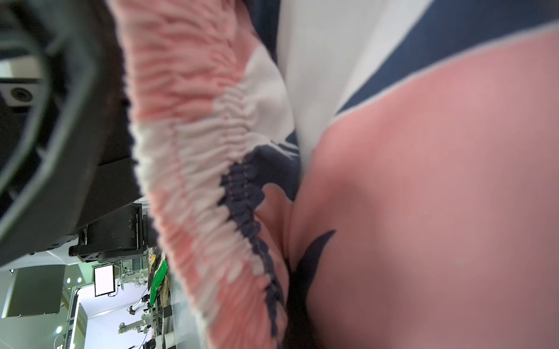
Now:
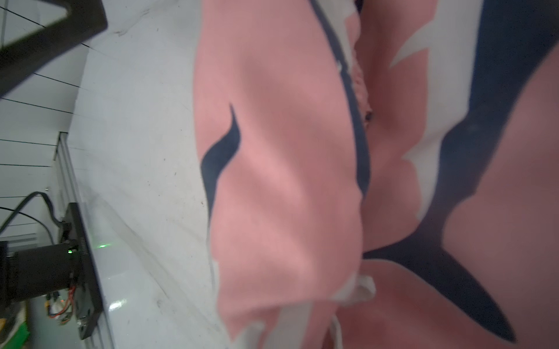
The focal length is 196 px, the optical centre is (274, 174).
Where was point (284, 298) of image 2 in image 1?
moved
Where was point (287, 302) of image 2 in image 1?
moved
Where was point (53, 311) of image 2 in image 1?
hidden
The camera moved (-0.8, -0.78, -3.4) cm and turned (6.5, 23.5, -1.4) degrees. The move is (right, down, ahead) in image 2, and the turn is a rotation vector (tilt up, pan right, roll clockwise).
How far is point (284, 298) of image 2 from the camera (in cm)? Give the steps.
In image 1: it moved, so can't triangulate
Depth by eye ≈ 6.4 cm
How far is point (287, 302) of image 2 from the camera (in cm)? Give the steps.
In image 1: it moved, so can't triangulate
Depth by eye ≈ 6.3 cm
